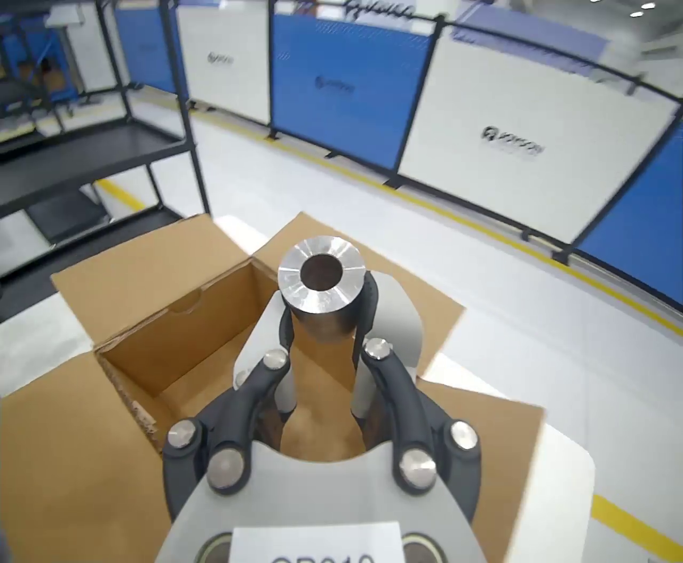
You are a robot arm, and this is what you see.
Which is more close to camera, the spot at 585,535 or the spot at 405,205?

The spot at 585,535

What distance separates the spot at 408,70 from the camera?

1.78 m

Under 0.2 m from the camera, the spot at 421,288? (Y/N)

N

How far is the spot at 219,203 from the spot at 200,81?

1.97 m

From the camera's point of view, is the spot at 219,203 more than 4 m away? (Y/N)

N

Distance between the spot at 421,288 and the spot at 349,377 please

0.19 m

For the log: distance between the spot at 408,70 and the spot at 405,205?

0.98 m

